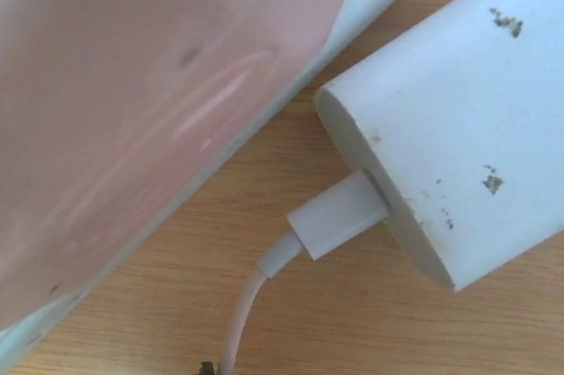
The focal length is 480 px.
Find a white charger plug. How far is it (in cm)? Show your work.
Location: (475, 176)
Endpoints: (350, 69), (476, 279)
Apparent span = sqrt((476 - 350)**2 + (279 - 69)**2) = 245 px
Real span ~ 3.7 cm
Distance from the camera = focal length * real span / apparent span = 480 * 3.7 / 245 = 7.2 cm
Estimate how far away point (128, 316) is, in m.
0.11
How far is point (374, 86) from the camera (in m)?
0.07
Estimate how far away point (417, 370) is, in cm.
10.4
